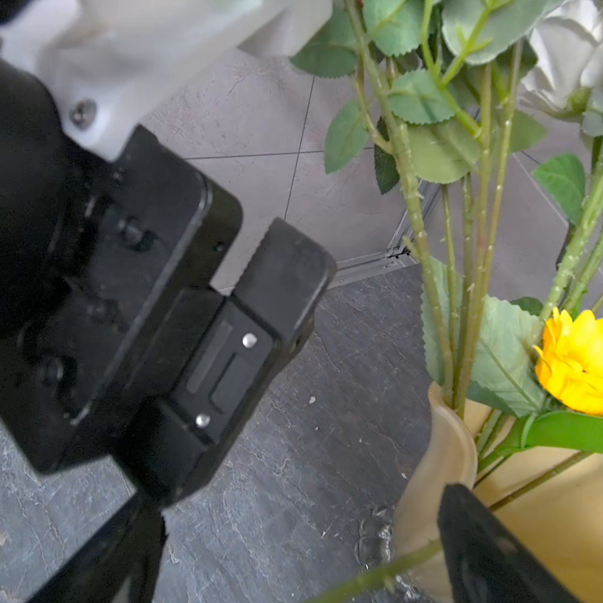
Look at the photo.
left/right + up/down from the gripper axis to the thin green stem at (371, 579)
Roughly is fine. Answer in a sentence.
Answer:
It's 6 centimetres right and 29 centimetres down in the gripper's frame.
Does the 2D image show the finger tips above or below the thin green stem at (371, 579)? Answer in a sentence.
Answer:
The finger tips appear above the thin green stem at (371, 579) in the 2D image.
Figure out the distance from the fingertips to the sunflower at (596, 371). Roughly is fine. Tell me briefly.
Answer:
approx 18 centimetres
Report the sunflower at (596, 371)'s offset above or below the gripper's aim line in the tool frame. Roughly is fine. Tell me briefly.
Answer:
Move 3 centimetres down.
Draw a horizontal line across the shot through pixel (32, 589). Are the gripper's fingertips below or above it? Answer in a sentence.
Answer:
The gripper's fingertips appear above pixel (32, 589) in the shot.
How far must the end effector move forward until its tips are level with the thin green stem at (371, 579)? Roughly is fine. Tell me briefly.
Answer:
Something like 13 centimetres.
